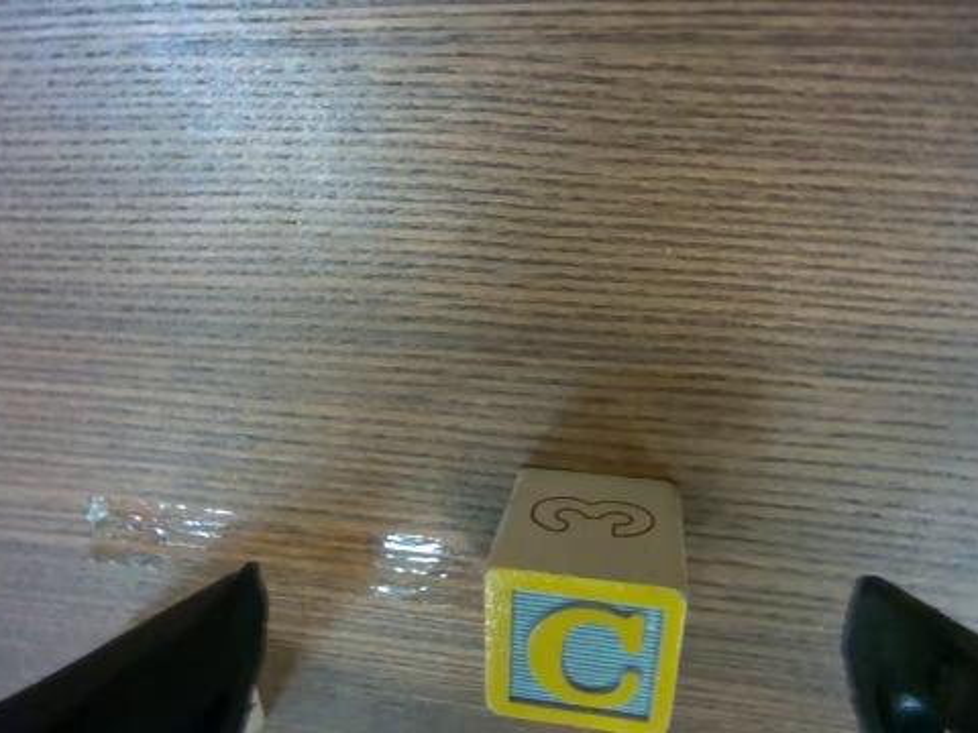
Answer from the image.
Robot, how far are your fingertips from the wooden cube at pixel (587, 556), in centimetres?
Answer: Approximately 0.9 cm
